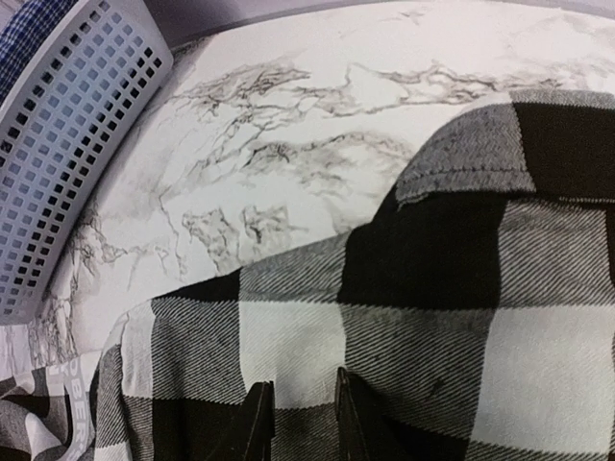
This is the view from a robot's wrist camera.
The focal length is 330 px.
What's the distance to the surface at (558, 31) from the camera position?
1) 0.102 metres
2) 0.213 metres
1

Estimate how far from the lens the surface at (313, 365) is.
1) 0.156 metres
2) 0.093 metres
2

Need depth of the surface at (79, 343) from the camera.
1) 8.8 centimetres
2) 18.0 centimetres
2

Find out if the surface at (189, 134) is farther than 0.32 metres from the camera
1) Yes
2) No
2

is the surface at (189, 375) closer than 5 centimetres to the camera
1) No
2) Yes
1

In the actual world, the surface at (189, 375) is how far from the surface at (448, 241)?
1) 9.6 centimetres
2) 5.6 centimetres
1

